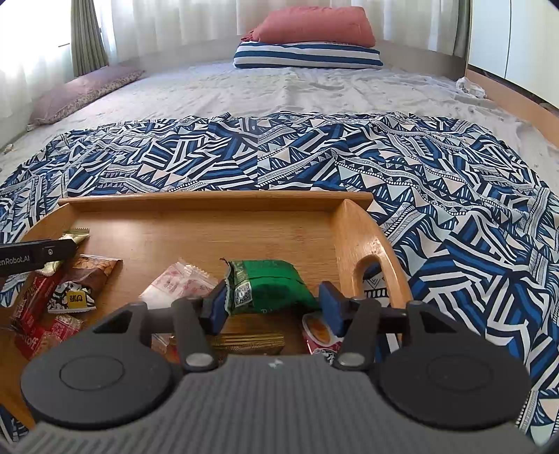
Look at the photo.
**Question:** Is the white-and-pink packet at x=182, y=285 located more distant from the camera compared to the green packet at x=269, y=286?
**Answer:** yes

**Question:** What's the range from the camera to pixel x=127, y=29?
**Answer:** 107.1 centimeters

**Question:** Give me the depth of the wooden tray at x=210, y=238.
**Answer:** 22.6 centimeters

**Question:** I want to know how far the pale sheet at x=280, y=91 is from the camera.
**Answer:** 60.6 centimeters

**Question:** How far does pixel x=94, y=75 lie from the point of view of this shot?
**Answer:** 101.0 centimeters

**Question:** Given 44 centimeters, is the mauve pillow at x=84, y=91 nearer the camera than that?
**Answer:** no

